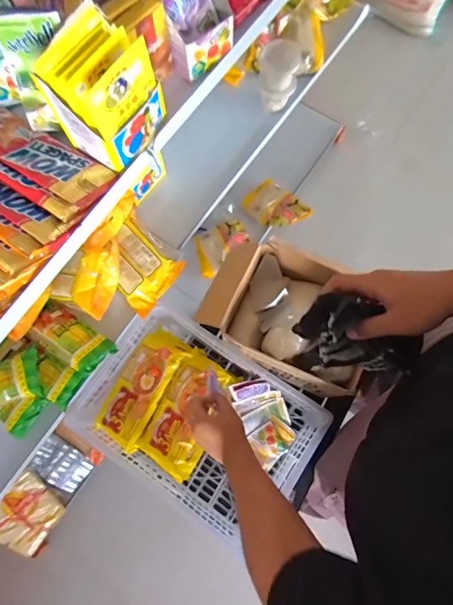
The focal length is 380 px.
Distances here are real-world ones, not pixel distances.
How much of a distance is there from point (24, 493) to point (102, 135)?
39.43 inches

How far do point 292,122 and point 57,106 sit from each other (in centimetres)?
135.1

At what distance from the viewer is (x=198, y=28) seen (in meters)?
0.523

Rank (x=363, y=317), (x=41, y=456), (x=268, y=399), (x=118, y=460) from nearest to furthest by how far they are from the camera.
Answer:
(x=363, y=317)
(x=118, y=460)
(x=268, y=399)
(x=41, y=456)

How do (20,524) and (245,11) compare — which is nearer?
(245,11)

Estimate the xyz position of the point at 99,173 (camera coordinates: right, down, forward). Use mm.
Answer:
(-168, -171, 498)

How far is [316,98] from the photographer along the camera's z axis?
2.036 metres

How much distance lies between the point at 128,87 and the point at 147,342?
55.3 centimetres

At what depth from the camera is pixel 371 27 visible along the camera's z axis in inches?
67.35

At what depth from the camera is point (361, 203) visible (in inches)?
91.90

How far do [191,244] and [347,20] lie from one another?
31.33 inches

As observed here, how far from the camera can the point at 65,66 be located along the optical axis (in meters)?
0.414

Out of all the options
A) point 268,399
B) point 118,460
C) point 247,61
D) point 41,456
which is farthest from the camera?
point 41,456

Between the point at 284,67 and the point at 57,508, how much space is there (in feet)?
4.180

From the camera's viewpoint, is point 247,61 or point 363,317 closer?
point 363,317

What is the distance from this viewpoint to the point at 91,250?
707 mm

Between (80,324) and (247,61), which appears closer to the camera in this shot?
(80,324)

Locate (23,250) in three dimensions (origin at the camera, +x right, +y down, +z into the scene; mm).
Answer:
(-240, -61, 444)

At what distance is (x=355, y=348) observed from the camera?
0.410 metres

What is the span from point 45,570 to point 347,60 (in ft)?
8.539

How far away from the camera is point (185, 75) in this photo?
1.805ft

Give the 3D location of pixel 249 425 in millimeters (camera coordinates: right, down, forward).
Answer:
(51, 272, 851)

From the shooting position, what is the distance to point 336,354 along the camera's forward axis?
1.351ft
